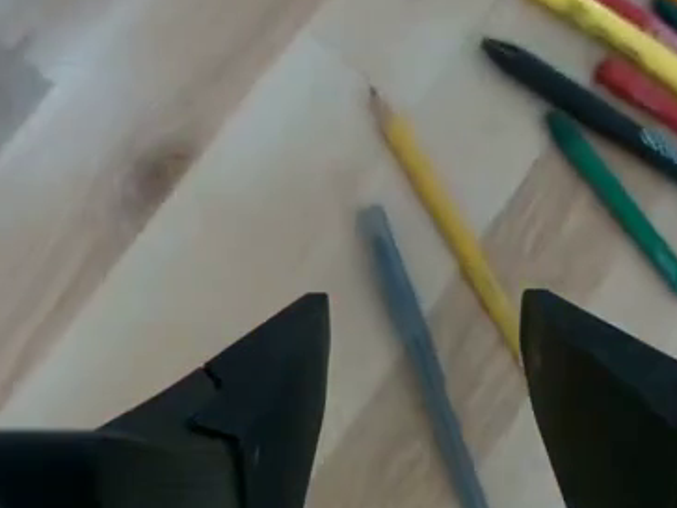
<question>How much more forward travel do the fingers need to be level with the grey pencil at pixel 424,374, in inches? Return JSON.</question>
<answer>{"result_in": 2.8}</answer>
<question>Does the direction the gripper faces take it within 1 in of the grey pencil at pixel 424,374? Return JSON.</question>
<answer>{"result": false}</answer>
